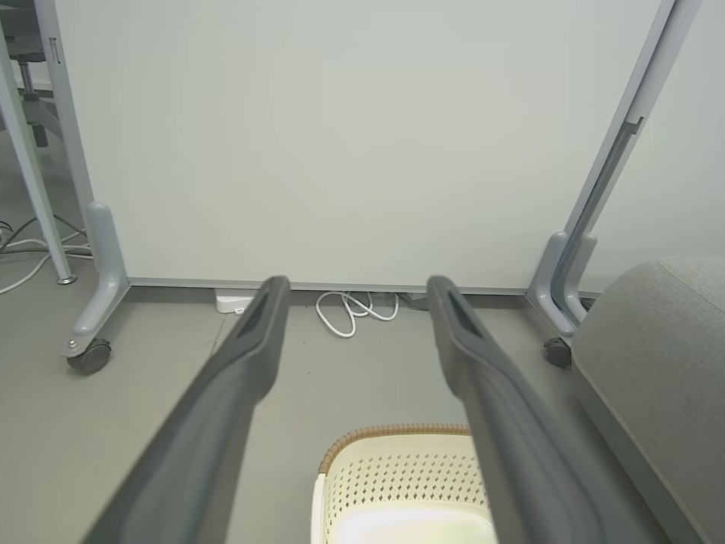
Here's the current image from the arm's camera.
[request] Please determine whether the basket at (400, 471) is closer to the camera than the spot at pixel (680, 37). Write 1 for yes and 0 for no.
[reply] 1
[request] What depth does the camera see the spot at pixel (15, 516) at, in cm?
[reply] About 46.0 cm from the camera.
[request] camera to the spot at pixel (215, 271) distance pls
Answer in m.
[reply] The camera is 0.787 m from the spot at pixel (215, 271).
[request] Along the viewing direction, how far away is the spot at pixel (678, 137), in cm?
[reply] Roughly 72.0 cm from the viewpoint.
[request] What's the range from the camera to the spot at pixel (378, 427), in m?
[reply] Approximately 0.450 m.
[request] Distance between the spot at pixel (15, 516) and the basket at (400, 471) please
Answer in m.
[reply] About 0.504 m apart.
